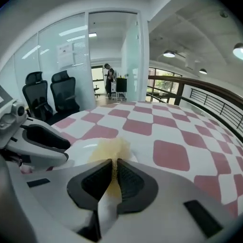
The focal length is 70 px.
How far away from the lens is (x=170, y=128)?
203 millimetres

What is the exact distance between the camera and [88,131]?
0.625 ft

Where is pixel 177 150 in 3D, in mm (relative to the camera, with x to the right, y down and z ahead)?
(130, 64, 135)

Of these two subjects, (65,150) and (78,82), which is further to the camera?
(78,82)

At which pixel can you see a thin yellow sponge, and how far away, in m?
(109,146), 0.126 m

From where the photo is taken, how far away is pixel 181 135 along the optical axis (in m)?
0.173

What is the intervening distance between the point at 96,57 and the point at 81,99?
10.061 feet

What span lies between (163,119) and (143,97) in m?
1.273

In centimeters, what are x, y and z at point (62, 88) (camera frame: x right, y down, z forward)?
(-94.7, -56.0, 89.1)

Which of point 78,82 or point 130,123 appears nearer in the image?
point 130,123

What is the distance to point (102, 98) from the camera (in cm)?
333.1

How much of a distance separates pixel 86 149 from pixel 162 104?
43.2cm

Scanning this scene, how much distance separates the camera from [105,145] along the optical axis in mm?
132

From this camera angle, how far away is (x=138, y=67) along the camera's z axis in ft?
3.723

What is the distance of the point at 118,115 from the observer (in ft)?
0.892

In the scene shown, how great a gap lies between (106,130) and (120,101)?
2712mm

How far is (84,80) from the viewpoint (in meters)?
1.078

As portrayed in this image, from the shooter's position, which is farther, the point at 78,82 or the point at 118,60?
the point at 118,60
